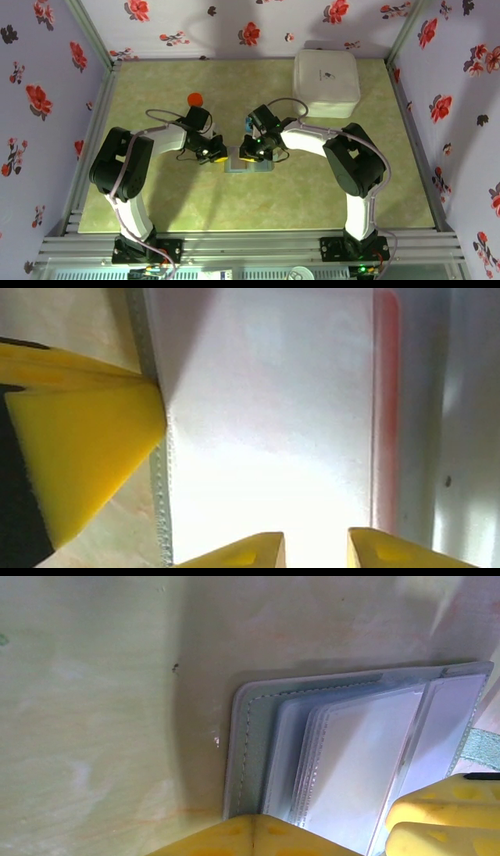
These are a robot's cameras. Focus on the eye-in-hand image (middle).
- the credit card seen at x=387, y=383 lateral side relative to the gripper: right
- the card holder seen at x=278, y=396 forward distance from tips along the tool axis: 1.8 cm
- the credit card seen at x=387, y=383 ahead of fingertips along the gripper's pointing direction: 0.6 cm
